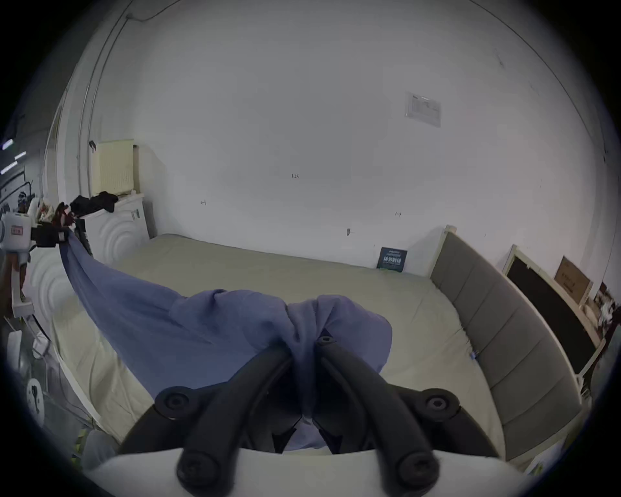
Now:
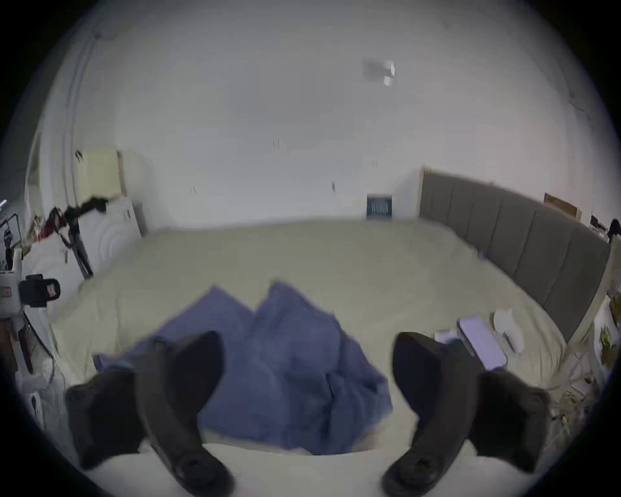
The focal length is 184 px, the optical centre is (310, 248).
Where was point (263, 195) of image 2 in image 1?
[272, 226]
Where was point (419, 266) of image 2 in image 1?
[407, 360]
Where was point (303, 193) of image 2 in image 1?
[314, 233]
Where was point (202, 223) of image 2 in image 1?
[209, 239]
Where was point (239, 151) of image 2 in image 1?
[254, 176]
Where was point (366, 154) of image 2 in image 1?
[390, 204]
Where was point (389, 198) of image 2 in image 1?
[404, 252]
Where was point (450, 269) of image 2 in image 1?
[435, 369]
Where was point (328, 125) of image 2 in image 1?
[355, 164]
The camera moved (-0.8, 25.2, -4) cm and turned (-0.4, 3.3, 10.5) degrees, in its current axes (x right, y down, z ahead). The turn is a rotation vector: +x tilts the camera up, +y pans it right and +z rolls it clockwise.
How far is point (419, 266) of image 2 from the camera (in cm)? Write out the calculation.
In image 1: (407, 360)
Lens distortion: too large to triangulate
Depth by eye ~ 55.4 cm
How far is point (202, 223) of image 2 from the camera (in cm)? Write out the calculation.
In image 1: (209, 239)
Lens distortion: too large to triangulate
Depth by eye ~ 119.3 cm
